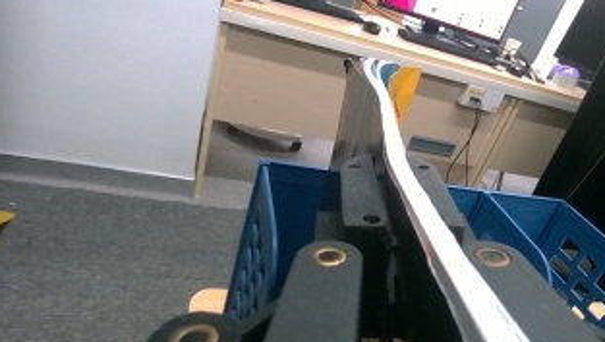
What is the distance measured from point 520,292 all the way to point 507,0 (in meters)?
1.988

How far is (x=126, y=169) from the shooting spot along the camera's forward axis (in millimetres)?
1572

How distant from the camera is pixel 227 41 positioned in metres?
1.391

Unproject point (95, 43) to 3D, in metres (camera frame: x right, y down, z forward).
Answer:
(-0.620, -0.386, 1.322)

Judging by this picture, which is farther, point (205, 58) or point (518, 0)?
point (518, 0)

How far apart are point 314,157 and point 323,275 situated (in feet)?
6.926

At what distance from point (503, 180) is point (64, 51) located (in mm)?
1914

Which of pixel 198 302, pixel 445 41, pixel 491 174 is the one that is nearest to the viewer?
pixel 198 302

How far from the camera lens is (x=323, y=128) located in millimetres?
1615

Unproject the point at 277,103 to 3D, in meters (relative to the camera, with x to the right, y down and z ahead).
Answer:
(-0.087, -0.246, 1.536)

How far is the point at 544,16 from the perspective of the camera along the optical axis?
2.275 m

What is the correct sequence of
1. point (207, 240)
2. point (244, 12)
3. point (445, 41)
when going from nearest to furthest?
point (244, 12) → point (207, 240) → point (445, 41)

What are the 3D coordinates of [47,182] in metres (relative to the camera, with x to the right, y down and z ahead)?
(-0.861, 0.039, 1.509)

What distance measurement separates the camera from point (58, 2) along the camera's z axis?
1.252m

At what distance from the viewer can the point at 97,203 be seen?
4.865 ft

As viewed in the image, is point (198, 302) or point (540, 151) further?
point (540, 151)

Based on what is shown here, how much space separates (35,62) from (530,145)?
6.147 ft

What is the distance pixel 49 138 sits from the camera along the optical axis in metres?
1.478

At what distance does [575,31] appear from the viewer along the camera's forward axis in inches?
75.59

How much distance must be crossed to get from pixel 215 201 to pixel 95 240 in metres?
0.434

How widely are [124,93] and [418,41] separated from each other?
108.3 cm

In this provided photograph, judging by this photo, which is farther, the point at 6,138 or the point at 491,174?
the point at 491,174

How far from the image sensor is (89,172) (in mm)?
1543
